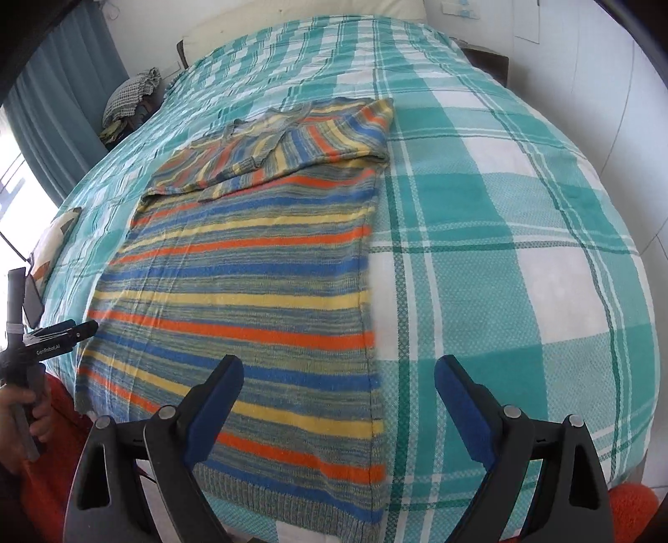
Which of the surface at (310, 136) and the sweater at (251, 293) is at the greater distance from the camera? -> Looks like the surface at (310, 136).
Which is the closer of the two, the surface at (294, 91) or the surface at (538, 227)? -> That's the surface at (538, 227).
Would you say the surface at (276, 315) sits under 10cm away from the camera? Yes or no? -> no
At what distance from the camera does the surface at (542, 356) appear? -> 12.9cm from the camera.
